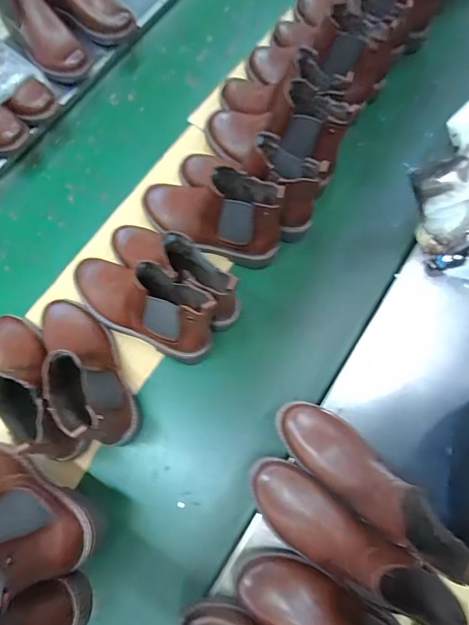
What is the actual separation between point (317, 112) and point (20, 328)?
605mm

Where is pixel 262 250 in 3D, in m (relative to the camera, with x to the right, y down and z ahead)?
(0.048, -0.104, 0.630)

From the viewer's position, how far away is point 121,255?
62.6cm

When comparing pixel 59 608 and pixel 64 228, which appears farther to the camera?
pixel 64 228

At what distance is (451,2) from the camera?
93.7 centimetres

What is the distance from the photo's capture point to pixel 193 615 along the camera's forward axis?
43.4 cm

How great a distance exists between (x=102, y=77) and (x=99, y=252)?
1.293 feet

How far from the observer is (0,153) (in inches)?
28.34

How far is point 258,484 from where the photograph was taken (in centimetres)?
48.7

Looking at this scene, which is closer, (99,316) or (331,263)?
(99,316)

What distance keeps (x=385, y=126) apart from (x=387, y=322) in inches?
16.68

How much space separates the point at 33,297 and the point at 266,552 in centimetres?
58.9

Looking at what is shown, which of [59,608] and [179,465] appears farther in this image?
[179,465]

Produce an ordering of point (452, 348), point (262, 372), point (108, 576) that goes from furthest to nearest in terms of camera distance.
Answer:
point (452, 348), point (262, 372), point (108, 576)

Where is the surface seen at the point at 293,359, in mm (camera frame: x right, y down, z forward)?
(115, 96, 699)

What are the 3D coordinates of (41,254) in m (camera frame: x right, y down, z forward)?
(-0.380, -0.111, 0.701)

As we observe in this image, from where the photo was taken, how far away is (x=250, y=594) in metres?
0.43

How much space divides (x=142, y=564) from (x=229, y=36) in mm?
1175

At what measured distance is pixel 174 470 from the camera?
1.841ft

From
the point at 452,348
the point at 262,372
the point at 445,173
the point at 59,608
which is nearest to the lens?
the point at 59,608

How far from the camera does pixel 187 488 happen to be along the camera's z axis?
1.819ft

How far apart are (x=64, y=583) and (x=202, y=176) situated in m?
0.65

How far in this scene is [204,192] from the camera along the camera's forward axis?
24.76 inches
